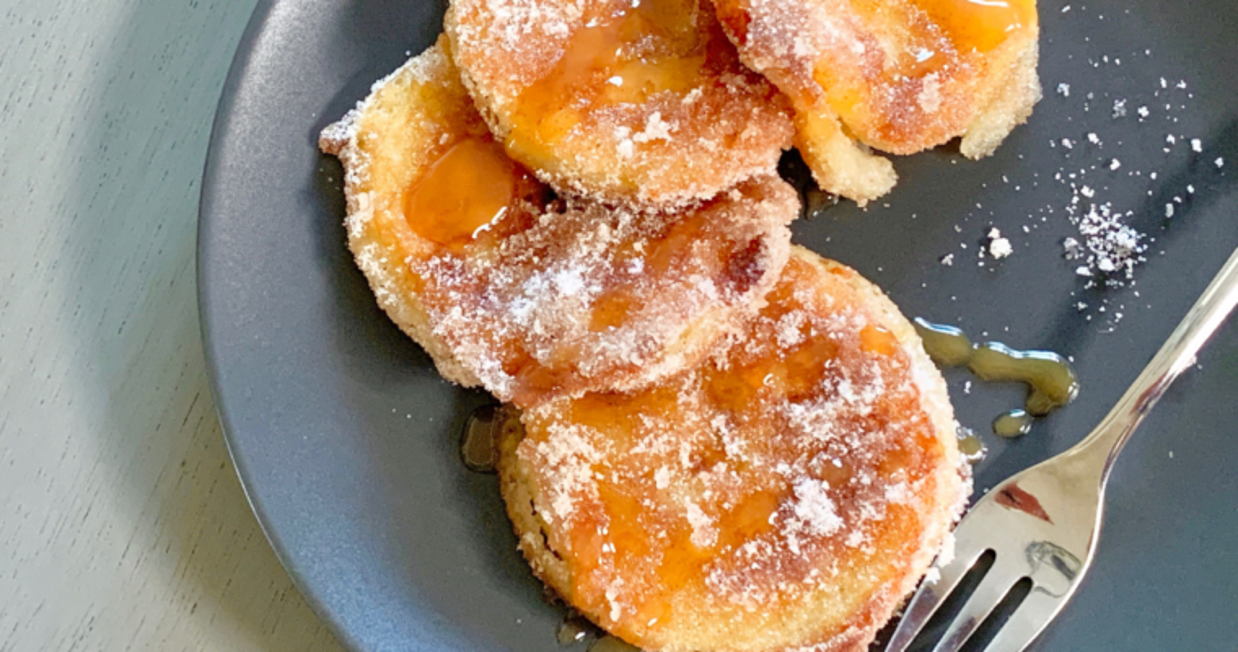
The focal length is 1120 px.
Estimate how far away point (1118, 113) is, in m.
0.20
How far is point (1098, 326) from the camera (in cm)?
19.3
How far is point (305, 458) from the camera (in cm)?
18.4
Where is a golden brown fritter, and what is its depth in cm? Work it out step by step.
Location: (536, 253)
Edges: (321, 142), (735, 321)
Size in the image = sqrt((735 - 321)^2 + (321 - 142)^2) = 451 px
Real size ≈ 7.0 cm
Depth = focal length * real size / size in the image = 1120 * 7.0 / 451 = 17.4 cm
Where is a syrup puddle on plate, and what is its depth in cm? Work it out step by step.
Location: (1004, 370)
Edges: (916, 328), (1067, 403)
Size in the image = sqrt((1067 - 916)^2 + (403 - 328)^2) = 169 px
Real size ≈ 2.9 cm
Depth = focal length * real size / size in the image = 1120 * 2.9 / 169 = 19.2 cm
